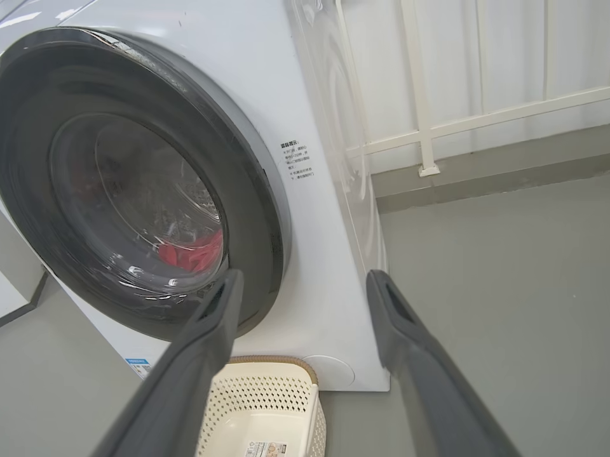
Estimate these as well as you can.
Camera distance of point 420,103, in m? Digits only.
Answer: 1.218
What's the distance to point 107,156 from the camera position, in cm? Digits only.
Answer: 51.0
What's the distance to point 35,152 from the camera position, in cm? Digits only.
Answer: 44.6
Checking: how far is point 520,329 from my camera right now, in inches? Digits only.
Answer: 25.3
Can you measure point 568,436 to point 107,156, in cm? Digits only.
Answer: 85.4
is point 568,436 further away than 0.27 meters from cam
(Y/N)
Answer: Y
